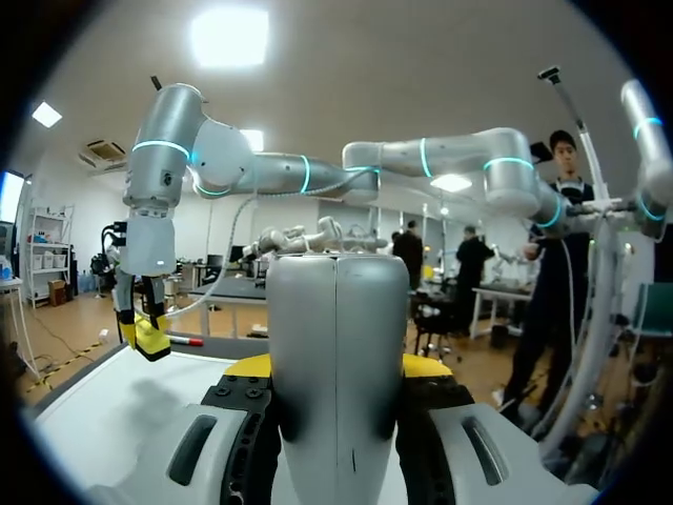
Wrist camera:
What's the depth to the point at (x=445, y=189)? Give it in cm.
423.8

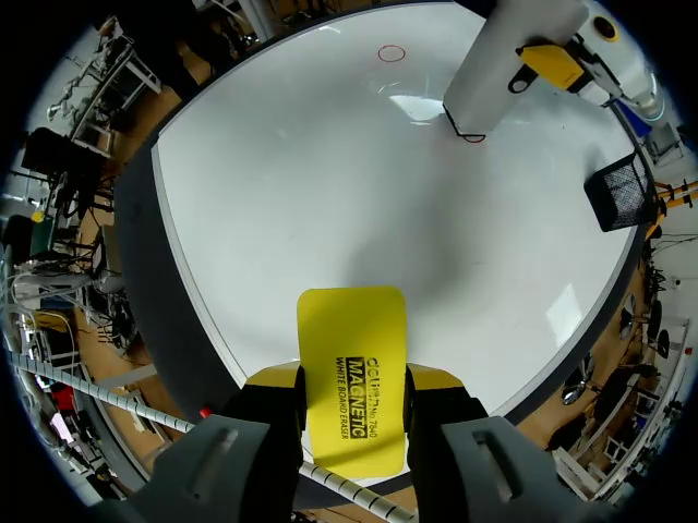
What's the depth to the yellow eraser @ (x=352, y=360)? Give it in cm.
9.1

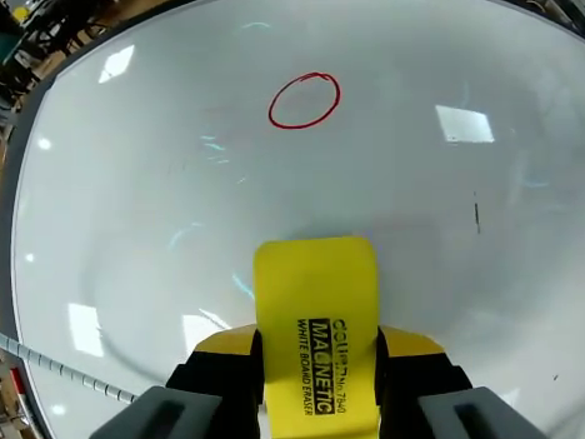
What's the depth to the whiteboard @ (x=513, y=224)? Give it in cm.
11.4

